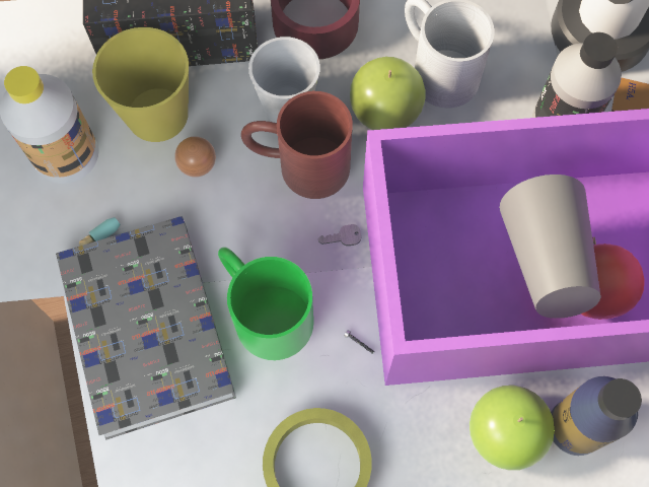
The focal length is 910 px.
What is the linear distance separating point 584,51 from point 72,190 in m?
0.504

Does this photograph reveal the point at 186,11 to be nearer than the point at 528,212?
No

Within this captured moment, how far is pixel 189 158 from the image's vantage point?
0.874m

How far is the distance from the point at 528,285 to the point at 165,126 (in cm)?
37.8

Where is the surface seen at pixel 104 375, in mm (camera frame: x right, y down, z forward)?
(-195, 117, 811)

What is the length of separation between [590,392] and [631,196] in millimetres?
258

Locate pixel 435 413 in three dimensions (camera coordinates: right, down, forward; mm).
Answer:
(101, 154, 825)

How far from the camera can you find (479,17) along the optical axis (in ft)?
2.892

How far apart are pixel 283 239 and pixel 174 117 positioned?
158 mm

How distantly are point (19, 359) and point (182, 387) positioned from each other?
718mm

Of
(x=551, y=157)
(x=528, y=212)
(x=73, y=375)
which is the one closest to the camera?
(x=528, y=212)

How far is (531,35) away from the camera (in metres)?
0.965

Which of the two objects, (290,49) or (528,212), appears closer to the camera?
(528,212)

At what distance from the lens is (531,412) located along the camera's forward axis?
0.760 m

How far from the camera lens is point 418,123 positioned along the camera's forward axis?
3.046 feet

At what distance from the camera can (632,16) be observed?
0.888 metres

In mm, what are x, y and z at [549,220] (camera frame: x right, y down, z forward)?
(191, -19, 771)

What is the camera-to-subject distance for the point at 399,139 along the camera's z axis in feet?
2.592

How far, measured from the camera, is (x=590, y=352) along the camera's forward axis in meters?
0.780

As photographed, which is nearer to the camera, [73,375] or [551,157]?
[551,157]

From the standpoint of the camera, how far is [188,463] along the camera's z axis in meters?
0.810

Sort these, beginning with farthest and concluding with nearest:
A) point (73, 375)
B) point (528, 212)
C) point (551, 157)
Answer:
1. point (73, 375)
2. point (551, 157)
3. point (528, 212)

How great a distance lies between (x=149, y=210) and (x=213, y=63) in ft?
0.571
